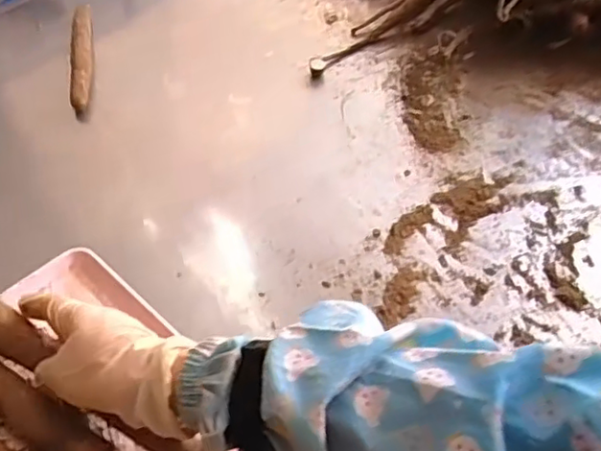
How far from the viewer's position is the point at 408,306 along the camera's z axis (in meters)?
0.683

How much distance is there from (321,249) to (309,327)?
39.9 cm

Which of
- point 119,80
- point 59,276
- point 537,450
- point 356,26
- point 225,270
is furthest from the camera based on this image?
point 356,26

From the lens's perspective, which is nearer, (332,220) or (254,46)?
(332,220)

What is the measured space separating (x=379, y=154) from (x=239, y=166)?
0.626 feet

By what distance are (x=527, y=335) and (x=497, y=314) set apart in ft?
0.117

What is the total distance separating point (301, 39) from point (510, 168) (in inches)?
16.36

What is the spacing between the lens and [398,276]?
0.714m

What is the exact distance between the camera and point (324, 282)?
70.9cm

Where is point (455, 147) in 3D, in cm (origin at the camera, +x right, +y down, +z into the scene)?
(21.1, -10.7, 88.8)

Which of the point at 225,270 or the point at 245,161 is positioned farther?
the point at 245,161

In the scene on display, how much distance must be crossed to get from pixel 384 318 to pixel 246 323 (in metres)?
0.147

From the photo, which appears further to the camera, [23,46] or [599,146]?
[23,46]

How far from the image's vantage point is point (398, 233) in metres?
0.764

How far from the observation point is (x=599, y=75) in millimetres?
1025

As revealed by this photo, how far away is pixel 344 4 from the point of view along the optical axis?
1174 mm

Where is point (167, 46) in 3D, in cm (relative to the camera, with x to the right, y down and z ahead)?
(-22.1, -29.6, 102.4)

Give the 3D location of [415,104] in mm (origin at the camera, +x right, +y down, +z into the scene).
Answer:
(170, -181, 960)

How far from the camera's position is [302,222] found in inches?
30.46

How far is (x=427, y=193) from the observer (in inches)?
32.07

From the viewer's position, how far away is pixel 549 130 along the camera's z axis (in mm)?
910

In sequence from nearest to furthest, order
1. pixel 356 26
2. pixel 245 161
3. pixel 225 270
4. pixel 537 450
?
pixel 537 450 < pixel 225 270 < pixel 245 161 < pixel 356 26

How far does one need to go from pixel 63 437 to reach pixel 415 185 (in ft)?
1.787
